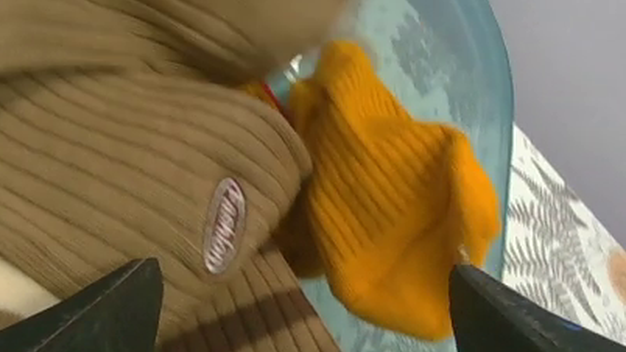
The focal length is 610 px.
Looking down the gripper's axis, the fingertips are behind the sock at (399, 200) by 4.0 centimeters.
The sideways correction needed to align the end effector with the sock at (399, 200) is 2.9 centimeters right.
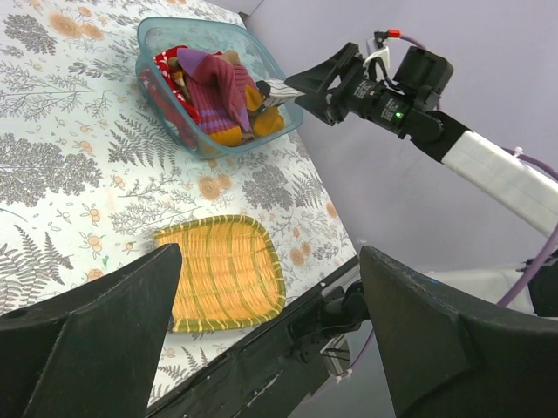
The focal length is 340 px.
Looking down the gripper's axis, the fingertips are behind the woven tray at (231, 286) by 15.8 centimeters.
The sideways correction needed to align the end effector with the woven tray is 6.0 centimeters left.
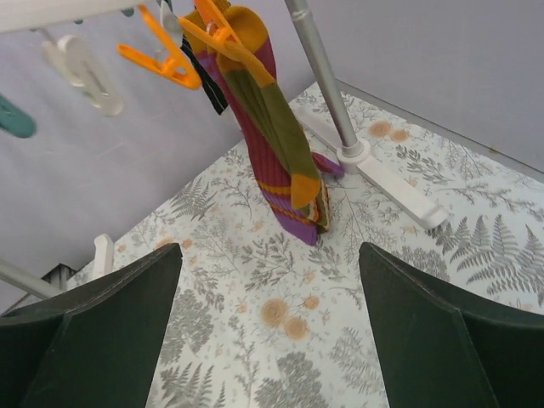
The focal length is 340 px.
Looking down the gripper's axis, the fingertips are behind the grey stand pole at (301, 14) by 31.5 centimeters.
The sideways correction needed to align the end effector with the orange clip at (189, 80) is 5.8 centimeters left.
